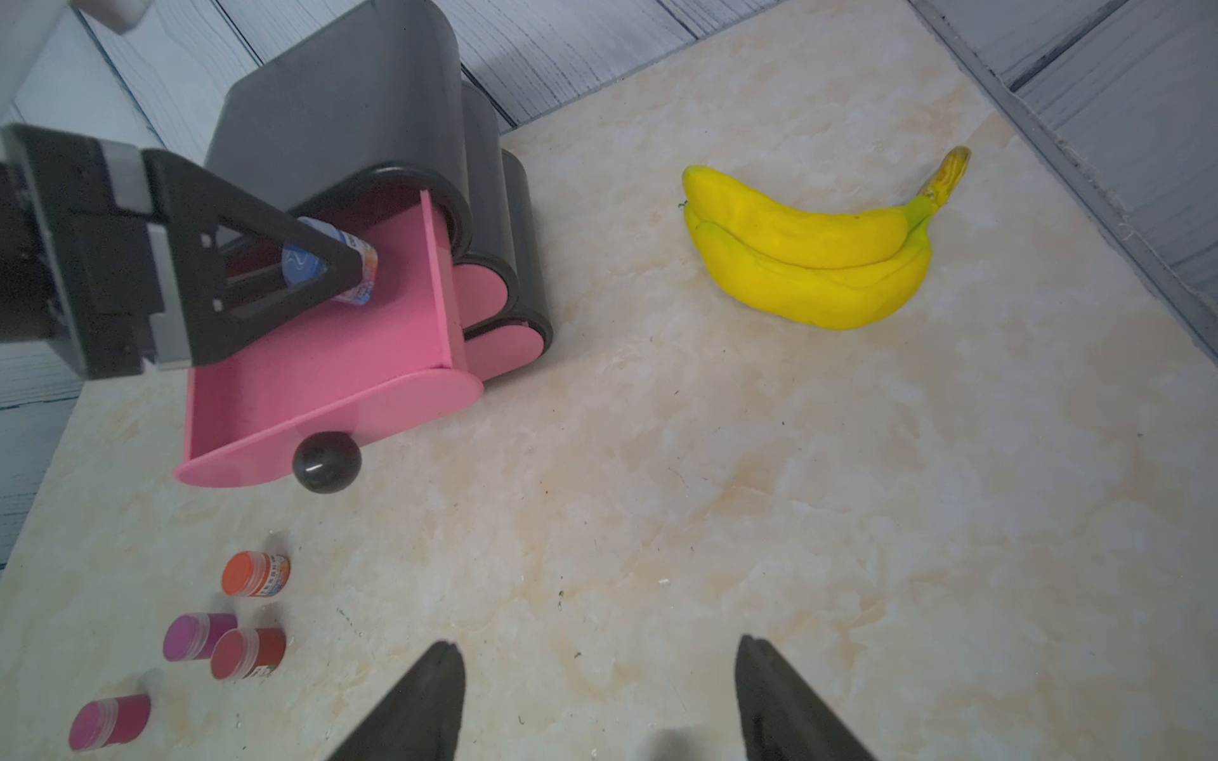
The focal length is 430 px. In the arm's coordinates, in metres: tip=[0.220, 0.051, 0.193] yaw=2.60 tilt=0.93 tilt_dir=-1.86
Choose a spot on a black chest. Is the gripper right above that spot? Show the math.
Black chest: pixel (356, 99)
Spot straight below the gripper: (700, 621)
Offset right in the picture ~ -0.146 m
Offset up in the picture ~ 0.246 m
Picture right, in the arm's axes = (cos(yaw), sin(yaw)) = (cos(2.60), sin(2.60)) = (-0.857, 0.516)
Picture up, in the arm's axes = (-sin(yaw), cos(yaw)) = (-0.516, -0.857)
Move = offset right * picture right + offset up * picture up = -0.146 * (-0.857, 0.516) + 0.246 * (-0.516, -0.857) = (-0.002, -0.286) m
Target = tip + move = (0.220, 0.051) + (-0.002, -0.286) = (0.218, -0.235) m
Length of the move = sqrt((-0.002)**2 + (-0.286)**2) = 0.286 m
Lined up (within 0.02 m)? 0.286 >= 0.02, so no
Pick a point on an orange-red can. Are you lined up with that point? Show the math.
Orange-red can: pixel (253, 575)
Spot straight below the gripper: (700, 621)
Offset right in the picture ~ -0.342 m
Offset up in the picture ~ 0.025 m
Picture right, in the arm's axes = (cos(yaw), sin(yaw)) = (cos(2.60), sin(2.60)) = (-0.857, 0.516)
Picture up, in the arm's axes = (-sin(yaw), cos(yaw)) = (-0.516, -0.857)
Move = offset right * picture right + offset up * picture up = -0.342 * (-0.857, 0.516) + 0.025 * (-0.516, -0.857) = (0.280, -0.198) m
Target = tip + move = (0.220, 0.051) + (0.280, -0.198) = (0.500, -0.147) m
Length of the move = sqrt(0.280**2 + (-0.198)**2) = 0.343 m
Lined up (within 0.02 m)? 0.343 >= 0.02, so no
